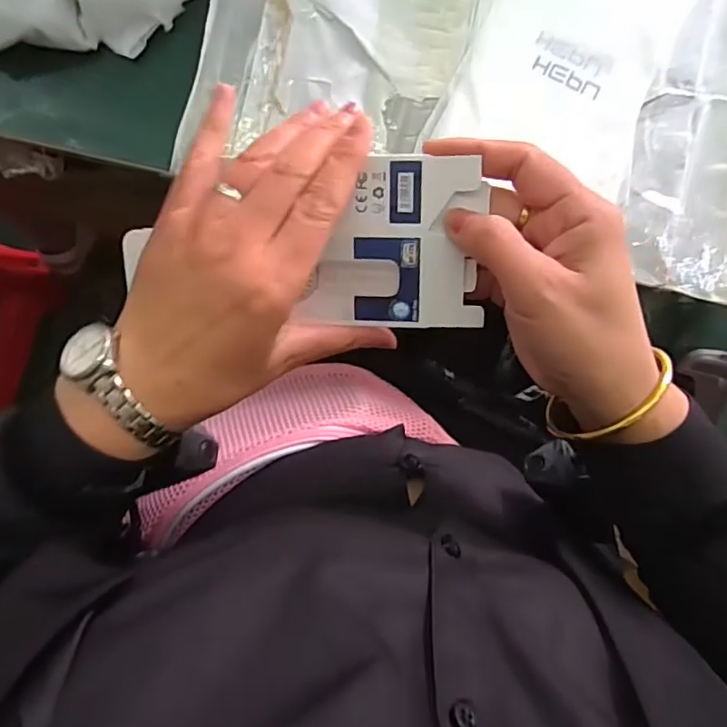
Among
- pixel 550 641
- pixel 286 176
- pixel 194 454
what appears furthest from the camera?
pixel 194 454

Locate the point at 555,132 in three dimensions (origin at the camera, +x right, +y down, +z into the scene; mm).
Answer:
(127, -154, 358)

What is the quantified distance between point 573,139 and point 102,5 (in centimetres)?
31.5

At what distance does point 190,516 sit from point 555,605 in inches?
9.36

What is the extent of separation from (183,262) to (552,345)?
169 mm

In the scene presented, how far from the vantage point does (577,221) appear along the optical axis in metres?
0.246

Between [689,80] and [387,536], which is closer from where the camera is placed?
[387,536]

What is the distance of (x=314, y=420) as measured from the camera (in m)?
0.395

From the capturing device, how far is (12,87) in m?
0.374

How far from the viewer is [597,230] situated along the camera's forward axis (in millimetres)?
244

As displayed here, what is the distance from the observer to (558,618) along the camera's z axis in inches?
9.28

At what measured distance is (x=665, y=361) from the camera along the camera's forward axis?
267mm

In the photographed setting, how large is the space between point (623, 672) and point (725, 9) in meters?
0.404

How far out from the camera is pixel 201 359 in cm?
25.8

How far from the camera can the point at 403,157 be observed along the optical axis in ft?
0.889

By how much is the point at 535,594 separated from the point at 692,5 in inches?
15.04

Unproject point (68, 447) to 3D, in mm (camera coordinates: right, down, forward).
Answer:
(-140, 39, 273)

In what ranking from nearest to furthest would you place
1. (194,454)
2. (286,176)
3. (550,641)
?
(550,641) < (286,176) < (194,454)

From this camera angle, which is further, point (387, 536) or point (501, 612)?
point (387, 536)

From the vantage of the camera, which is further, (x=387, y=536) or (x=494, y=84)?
(x=494, y=84)

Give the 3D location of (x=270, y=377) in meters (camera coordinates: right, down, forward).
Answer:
(-0.047, 0.006, 0.285)

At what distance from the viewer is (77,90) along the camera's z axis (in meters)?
0.370

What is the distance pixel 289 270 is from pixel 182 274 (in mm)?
49
